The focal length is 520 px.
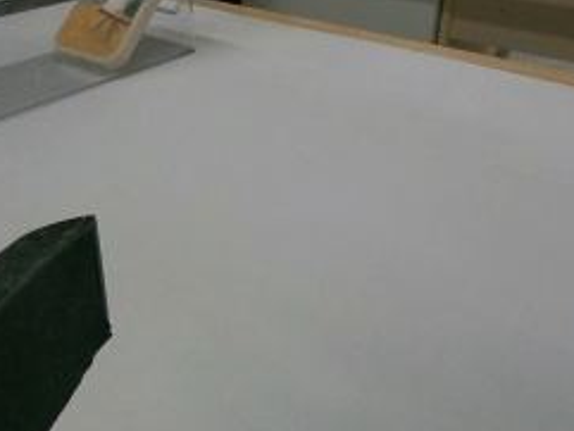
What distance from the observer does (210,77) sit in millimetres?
407

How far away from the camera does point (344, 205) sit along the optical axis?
0.261 meters

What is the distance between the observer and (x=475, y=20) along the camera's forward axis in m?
1.424

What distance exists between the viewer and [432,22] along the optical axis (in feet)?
4.802

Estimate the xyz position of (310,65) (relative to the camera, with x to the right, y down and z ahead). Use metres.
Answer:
(0.020, -0.126, 0.430)

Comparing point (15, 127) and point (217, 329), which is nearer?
point (217, 329)

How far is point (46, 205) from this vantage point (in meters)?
0.263

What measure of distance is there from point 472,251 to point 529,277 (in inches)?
1.02

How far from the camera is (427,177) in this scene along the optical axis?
282 mm

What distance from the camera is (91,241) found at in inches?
3.35

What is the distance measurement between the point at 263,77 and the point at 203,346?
26.8 centimetres

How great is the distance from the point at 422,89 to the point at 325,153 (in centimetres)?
12.7

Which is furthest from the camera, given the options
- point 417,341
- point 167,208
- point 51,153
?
point 51,153

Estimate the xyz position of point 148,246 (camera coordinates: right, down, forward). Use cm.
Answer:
(-6.3, 1.4, 23.7)

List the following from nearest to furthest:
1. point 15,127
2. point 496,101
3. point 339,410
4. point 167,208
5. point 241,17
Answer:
point 339,410 < point 167,208 < point 15,127 < point 496,101 < point 241,17

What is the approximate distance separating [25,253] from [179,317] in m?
0.131

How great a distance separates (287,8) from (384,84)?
146.3cm

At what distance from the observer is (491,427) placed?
0.528 feet

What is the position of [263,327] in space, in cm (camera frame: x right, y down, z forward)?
(-0.9, 4.2, 19.7)

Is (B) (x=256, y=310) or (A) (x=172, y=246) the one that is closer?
(B) (x=256, y=310)

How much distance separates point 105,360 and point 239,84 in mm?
260

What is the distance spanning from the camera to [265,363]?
7.20 inches

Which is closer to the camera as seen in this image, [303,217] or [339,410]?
[339,410]
